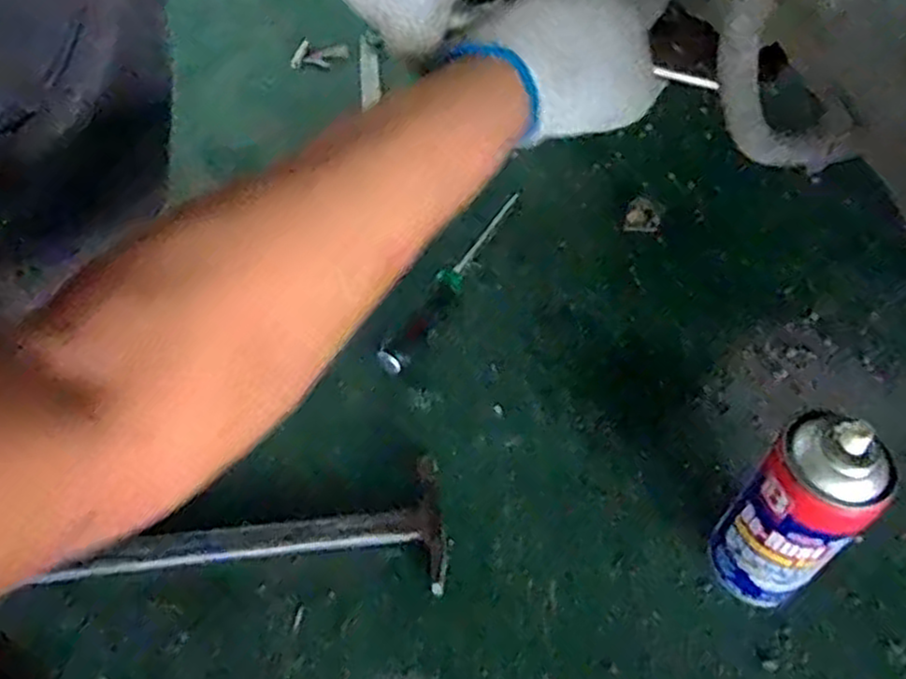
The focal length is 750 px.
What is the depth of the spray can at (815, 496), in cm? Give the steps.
Edge pixels: (874, 431), (720, 585)
Physical size across the view ≈ 13.7 cm
Size in the image = √((874 − 720)² + (585 − 431)²) = 218 px
Depth = focal length × physical size ÷ size in the image = 750 × 13.7 ÷ 218 = 47.1 cm
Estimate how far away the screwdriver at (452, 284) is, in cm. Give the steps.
Edge pixels: (519, 193), (383, 370)
Physical size across the view ≈ 20.8 cm
Size in the image = √((519 − 383)² + (370 − 193)²) = 223 px
Depth = focal length × physical size ÷ size in the image = 750 × 20.8 ÷ 223 = 70.0 cm
